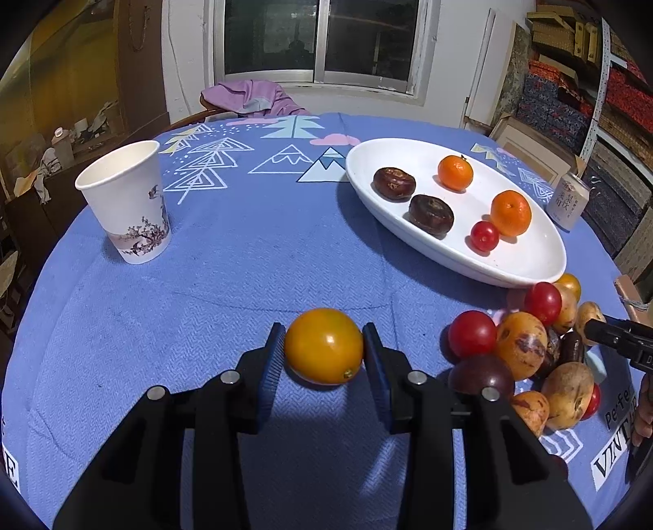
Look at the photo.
**Would you say the spot at pixel (389, 213) or the spot at pixel (168, 142) is farther from the camera?**
the spot at pixel (168, 142)

**checking depth order, the spot at pixel (345, 385) or the spot at pixel (284, 98) nearer the camera?**
the spot at pixel (345, 385)

**The spot at pixel (261, 67) is how far from the camera?**
39.1 in

**How far into the scene is the spot at pixel (247, 58), counting from the camera?**
37.1 in

**Estimate the camera's range to the spot at pixel (451, 327).**
5.2 in

**What's the spatial distance between the spot at pixel (389, 213) and the spot at pixel (284, 98)?**
36.6 in

